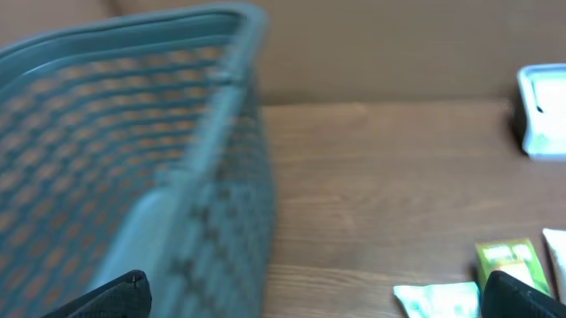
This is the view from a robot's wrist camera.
Input: Move the end effector until it points at the teal packet — how far in each direction, sideways and vertical? (Unit: meters)
Output: 0.137 meters right, then 0.196 meters down
Input: What's the along-axis gap between the gripper tips and the teal packet? (Unit: meters)
Output: approximately 0.167 meters
